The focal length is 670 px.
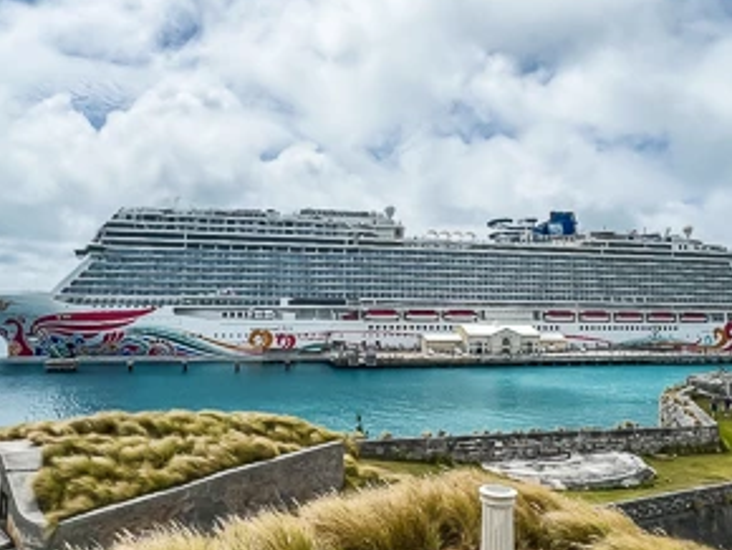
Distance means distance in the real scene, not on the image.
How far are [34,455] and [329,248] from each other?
40.3m

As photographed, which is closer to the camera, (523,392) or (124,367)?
(523,392)

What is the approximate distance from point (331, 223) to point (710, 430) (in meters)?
36.8

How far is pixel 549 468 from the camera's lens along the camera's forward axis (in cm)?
1511

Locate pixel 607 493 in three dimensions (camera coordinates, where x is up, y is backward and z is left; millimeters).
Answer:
(-4251, -12954, -4706)

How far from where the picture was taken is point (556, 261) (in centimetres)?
5553

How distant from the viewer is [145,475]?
9219 mm

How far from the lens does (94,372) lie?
1659 inches

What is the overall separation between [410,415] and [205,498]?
2084cm

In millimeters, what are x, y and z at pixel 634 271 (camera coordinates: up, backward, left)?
(269, -56475, -23206)

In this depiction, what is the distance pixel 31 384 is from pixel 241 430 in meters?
30.4

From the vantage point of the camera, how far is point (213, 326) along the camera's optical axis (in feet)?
153

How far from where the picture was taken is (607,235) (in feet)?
188

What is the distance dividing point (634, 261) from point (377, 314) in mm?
23359

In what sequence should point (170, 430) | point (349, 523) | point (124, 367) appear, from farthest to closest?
point (124, 367)
point (170, 430)
point (349, 523)

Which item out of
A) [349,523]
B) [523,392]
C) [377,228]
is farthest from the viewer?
[377,228]

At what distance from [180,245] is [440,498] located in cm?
4453

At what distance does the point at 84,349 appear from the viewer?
44.3 metres

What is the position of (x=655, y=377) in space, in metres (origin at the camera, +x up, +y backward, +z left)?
(-7.04, -45.17, -19.85)

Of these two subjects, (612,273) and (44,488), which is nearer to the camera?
(44,488)

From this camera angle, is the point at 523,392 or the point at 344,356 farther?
the point at 344,356

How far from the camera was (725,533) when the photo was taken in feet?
41.1

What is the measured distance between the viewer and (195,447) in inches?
404
